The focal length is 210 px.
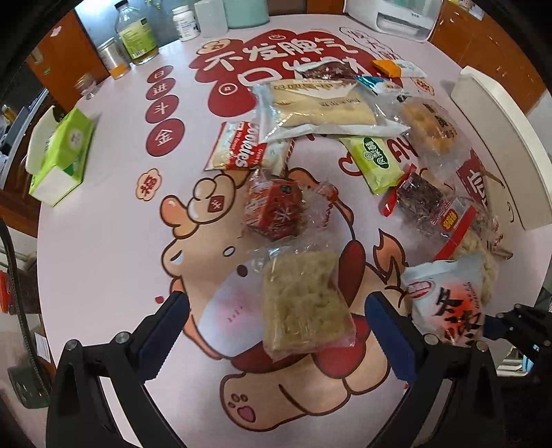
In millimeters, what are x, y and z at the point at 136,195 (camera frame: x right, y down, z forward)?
(-149, -41, 192)

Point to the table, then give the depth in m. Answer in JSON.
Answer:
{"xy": [103, 248], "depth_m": 0.177}

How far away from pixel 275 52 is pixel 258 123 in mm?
217

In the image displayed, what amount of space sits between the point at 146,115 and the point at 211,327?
289 mm

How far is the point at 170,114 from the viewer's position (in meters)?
0.224

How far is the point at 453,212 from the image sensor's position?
145 mm

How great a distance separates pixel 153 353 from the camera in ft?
0.218

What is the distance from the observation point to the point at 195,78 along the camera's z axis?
0.247 m

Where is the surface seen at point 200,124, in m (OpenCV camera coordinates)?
(-0.086, -0.126, 0.214)

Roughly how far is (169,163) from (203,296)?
0.143 m

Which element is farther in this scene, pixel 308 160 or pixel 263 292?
pixel 308 160

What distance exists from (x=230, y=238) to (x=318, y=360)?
12.5 cm

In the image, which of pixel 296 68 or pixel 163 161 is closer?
pixel 163 161

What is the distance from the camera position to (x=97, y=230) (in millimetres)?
184

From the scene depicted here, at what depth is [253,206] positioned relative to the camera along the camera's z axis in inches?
5.99

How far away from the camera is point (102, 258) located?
174 millimetres

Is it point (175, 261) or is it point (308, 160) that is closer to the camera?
point (175, 261)

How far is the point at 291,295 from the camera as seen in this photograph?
0.132m
